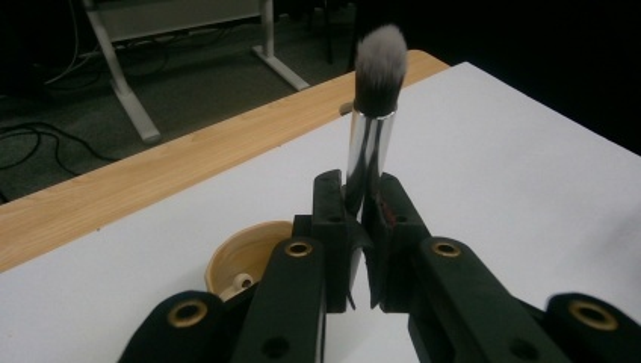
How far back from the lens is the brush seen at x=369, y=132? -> About 3.0 in.
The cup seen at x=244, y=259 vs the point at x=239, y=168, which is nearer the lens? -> The cup seen at x=244, y=259.
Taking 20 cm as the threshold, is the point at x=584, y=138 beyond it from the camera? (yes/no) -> Yes.
